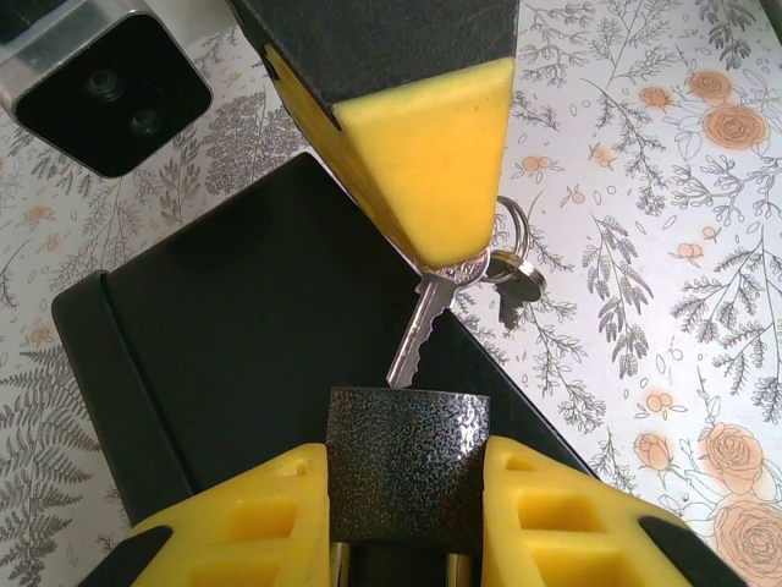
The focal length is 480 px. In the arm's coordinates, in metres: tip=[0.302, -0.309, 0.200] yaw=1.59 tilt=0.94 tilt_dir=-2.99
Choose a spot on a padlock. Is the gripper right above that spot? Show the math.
Padlock: pixel (409, 459)
Where the gripper would land: (404, 468)
Gap right in the picture ≈ 0.003 m
Gap up in the picture ≈ 0.001 m
Picture right, in the arm's axes = (cos(yaw), sin(yaw)) = (cos(1.59), sin(1.59)) = (-0.019, 1.000)
Picture up, in the arm's axes = (-sin(yaw), cos(yaw)) = (-1.000, -0.019)
Move = gap right × picture right + gap up × picture up = 0.003 × (-0.019, 1.000) + 0.001 × (-1.000, -0.019) = (-0.001, 0.003) m
Goal = tip + move = (0.302, -0.309) + (-0.001, 0.003) = (0.301, -0.306) m
Distance to move = √((-0.001)² + 0.003²) = 0.003 m
Lined up (within 0.02 m)? 0.003 < 0.02, so yes
